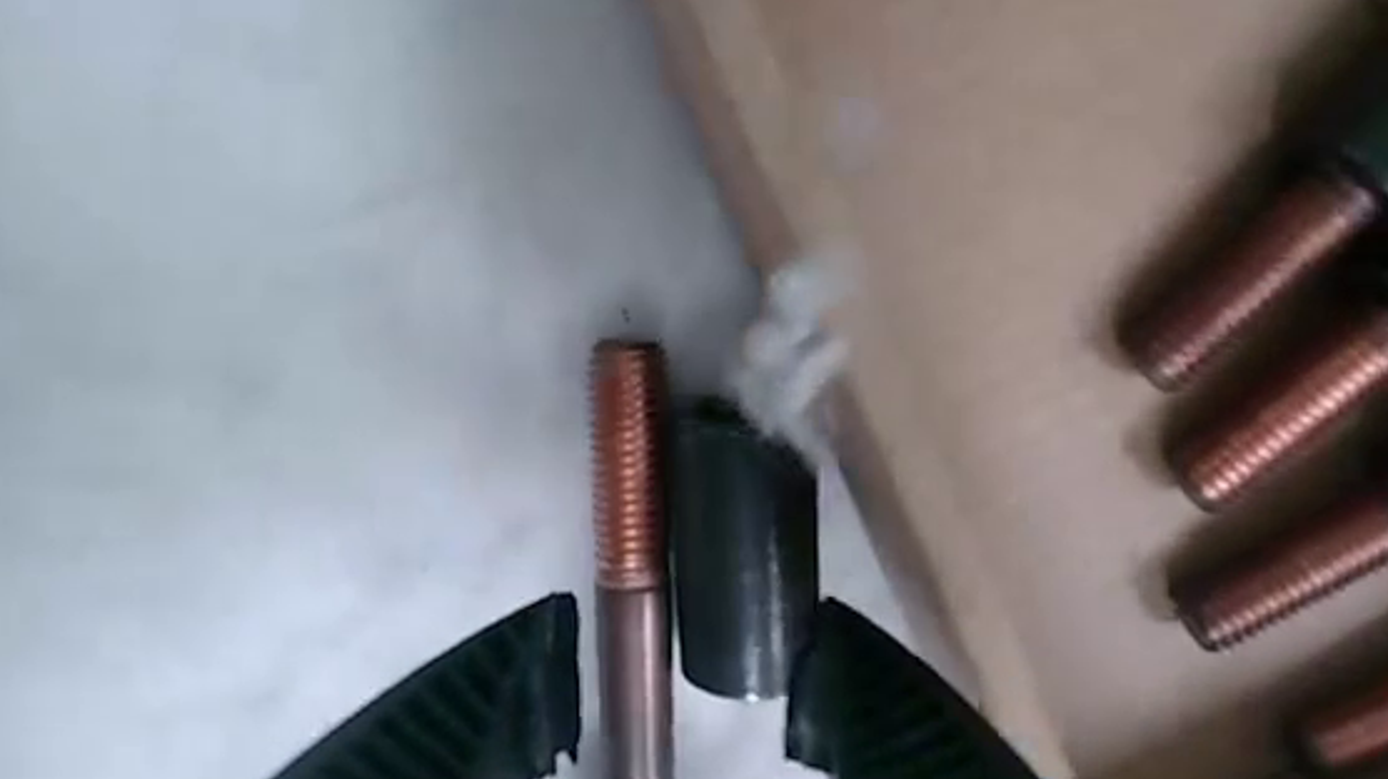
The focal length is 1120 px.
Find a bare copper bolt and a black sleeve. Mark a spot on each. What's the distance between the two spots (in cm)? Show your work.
Bare copper bolt: pixel (625, 605), depth ≈ 13.5 cm
Black sleeve: pixel (745, 550), depth ≈ 12.6 cm
Difference across the image ≈ 1.5 cm
Depth difference = 13.5 − 12.6 = 0.9 cm
Distance = √(difference across the image² + depth difference²) = √(1.5² + 0.9²) = 1.7 cm
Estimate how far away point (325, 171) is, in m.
0.131
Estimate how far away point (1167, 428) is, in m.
0.148
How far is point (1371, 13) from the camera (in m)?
0.136
